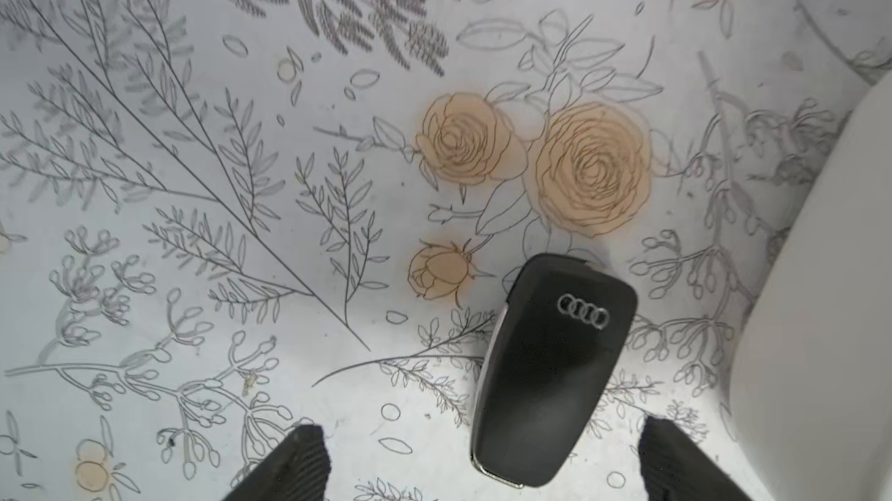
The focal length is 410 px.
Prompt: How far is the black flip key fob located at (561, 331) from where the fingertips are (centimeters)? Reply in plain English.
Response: About 3.5 centimeters from the black flip key fob.

